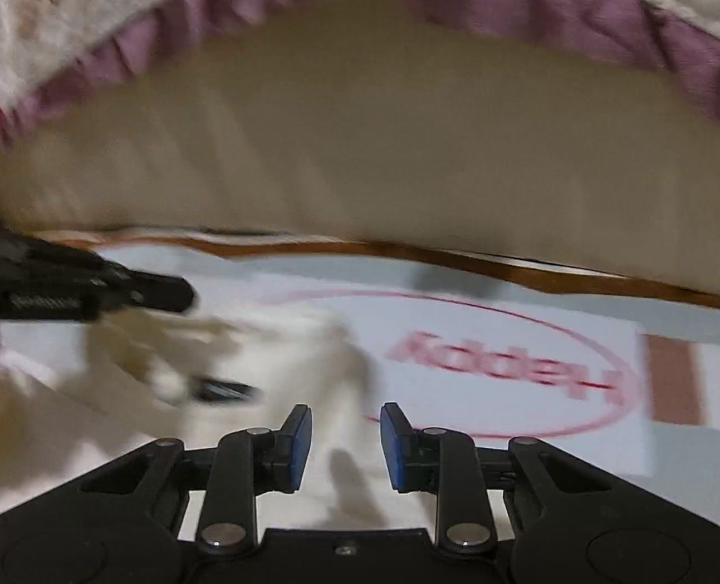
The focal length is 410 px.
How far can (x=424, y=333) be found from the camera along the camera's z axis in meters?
0.259

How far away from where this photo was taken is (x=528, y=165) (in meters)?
0.240

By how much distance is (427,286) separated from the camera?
288mm

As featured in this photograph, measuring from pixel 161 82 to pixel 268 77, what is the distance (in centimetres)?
9.9

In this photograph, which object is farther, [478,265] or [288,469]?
[478,265]

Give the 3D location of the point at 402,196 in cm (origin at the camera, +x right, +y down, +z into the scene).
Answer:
(3.1, -6.9, 29.2)

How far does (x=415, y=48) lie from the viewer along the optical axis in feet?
0.689

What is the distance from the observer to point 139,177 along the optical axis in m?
0.362

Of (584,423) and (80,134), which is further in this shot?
(80,134)

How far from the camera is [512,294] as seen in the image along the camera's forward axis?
0.271m

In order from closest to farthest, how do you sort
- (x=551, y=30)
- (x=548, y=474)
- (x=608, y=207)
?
(x=548, y=474), (x=551, y=30), (x=608, y=207)

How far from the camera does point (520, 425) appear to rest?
8.04 inches

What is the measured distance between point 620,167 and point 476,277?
0.128m

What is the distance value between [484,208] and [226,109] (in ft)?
0.663

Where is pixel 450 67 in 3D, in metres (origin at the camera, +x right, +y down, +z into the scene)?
(0.053, -0.131, 0.212)

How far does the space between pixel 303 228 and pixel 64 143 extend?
301 mm

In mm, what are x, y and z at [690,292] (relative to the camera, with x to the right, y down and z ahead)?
(254, -5, 244)

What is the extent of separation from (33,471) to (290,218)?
0.291 m

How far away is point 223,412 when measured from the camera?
0.234m

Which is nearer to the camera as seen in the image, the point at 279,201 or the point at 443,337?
the point at 443,337

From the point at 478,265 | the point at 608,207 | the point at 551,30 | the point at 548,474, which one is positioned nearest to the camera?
the point at 548,474

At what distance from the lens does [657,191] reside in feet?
0.693
